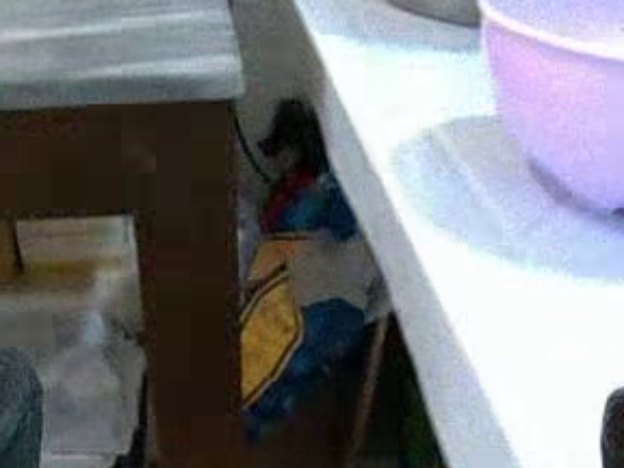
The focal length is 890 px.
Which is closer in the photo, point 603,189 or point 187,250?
point 603,189

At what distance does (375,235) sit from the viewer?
36.2 cm

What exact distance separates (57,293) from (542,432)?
908mm

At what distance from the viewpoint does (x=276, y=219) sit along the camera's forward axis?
2.993 feet

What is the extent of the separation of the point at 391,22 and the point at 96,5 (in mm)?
178

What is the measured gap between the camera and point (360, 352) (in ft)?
3.324

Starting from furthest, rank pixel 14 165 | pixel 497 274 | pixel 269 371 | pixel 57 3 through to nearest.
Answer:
pixel 269 371
pixel 57 3
pixel 14 165
pixel 497 274

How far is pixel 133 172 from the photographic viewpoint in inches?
18.85

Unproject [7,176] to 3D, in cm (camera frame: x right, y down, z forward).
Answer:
(-16.3, -3.0, 47.3)

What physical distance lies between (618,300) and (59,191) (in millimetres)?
316

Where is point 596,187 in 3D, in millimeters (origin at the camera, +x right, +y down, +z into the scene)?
(94, -15, 300)

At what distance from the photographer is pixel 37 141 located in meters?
0.460

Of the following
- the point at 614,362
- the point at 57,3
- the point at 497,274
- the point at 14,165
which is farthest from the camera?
the point at 57,3

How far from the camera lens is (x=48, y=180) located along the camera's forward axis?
0.478m

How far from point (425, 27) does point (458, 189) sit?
220mm

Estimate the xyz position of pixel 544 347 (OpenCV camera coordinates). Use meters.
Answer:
(0.066, 0.032, 0.250)

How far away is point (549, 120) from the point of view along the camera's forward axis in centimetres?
30.2

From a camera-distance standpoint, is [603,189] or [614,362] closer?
[614,362]

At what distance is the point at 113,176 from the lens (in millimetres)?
480

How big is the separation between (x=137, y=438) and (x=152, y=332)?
40.7 centimetres

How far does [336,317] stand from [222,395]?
29.1cm

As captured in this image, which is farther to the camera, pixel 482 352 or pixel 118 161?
pixel 118 161

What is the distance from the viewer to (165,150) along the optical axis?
473mm
